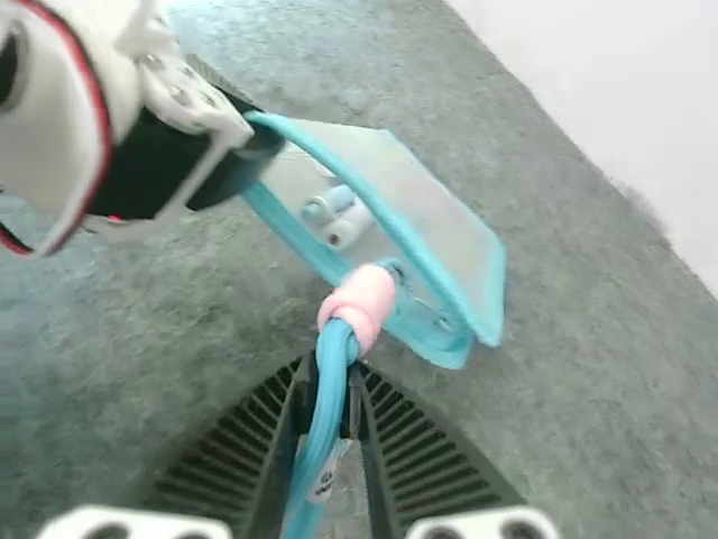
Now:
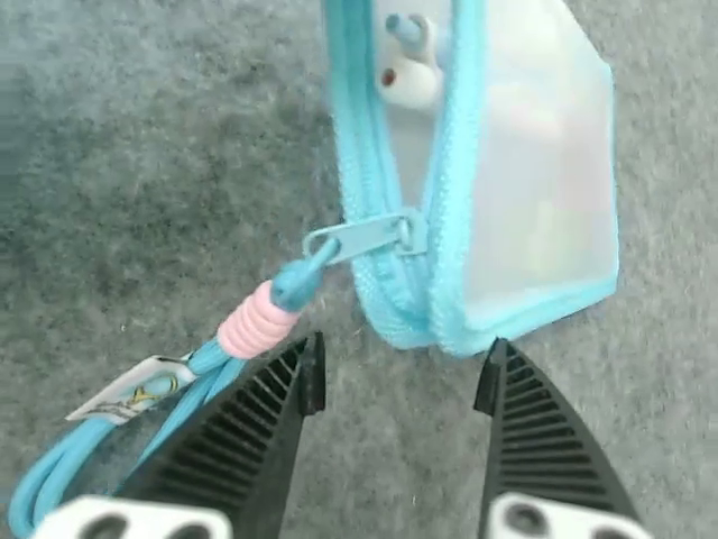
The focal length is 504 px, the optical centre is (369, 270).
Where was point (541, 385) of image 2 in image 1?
on the gripper
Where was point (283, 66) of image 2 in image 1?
[234, 300]
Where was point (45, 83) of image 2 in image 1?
[65, 368]
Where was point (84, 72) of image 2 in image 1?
[91, 352]
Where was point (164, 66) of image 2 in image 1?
[147, 329]
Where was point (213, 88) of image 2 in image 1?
[186, 332]
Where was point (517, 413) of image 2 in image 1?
on the gripper
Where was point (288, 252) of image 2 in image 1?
hidden
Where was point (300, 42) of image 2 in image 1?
[242, 279]
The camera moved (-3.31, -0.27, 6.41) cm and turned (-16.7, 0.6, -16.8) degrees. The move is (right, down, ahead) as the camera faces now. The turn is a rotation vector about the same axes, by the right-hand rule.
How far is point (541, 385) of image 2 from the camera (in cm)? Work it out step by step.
Match in image 1: it moves with the camera, so can't triangulate
Depth ≈ 11.1 cm
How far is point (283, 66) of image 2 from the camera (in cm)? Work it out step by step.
Match in image 1: (234, 300)
Lens distortion: small
Without the rotation = (234, 300) rotated by (16.7, -0.6, 16.8) degrees = (242, 109)
Shift in y = 109 − 66 = 43 px
Pixels from centre = 109 − 270 = -161 px
Depth = (focal length × move down − pixels from centre × move ahead) / shift = (504 × (-0.27) − (-161) × 6.41) / 43 = (-136.08 − (-1032.01)) / 43 = 895.93 / 43 = 20.8 cm
